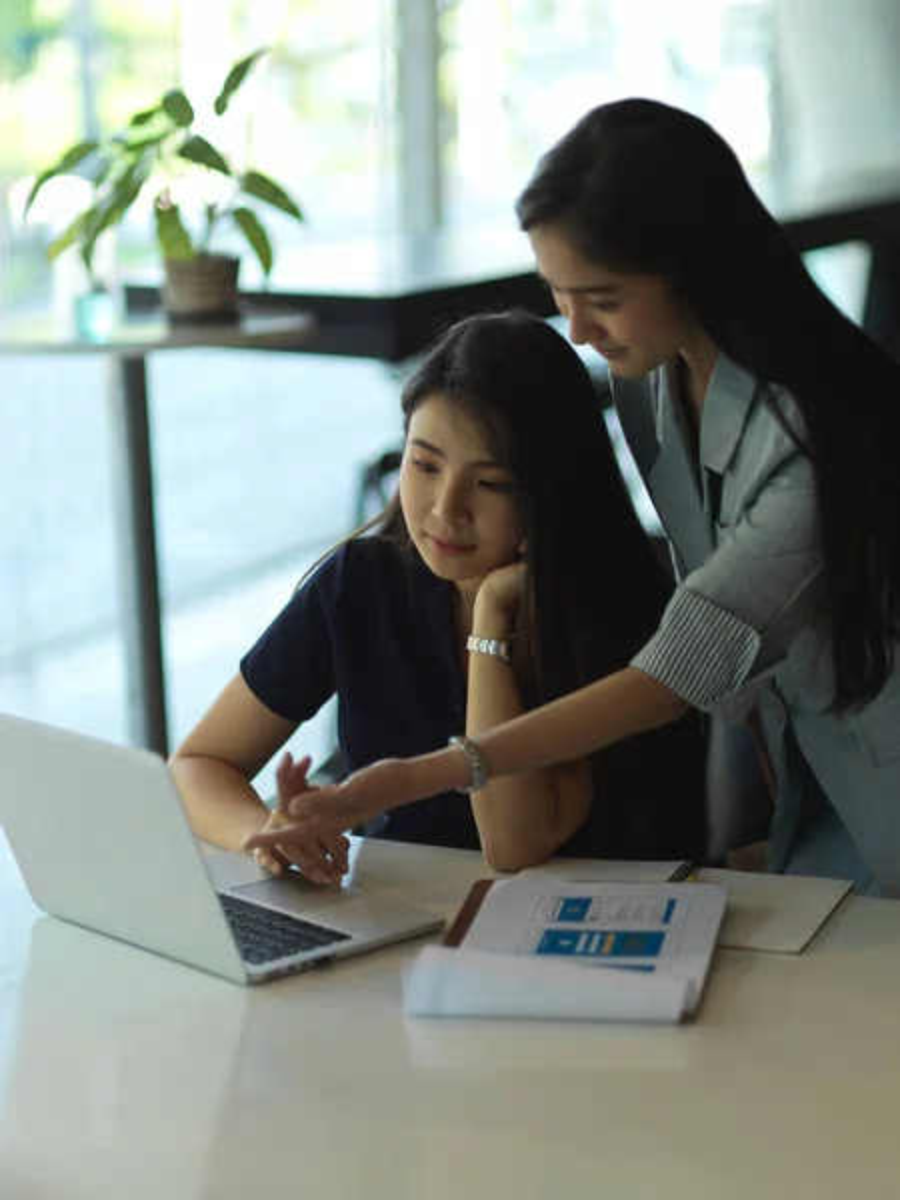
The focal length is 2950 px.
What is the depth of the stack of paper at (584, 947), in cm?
306.4
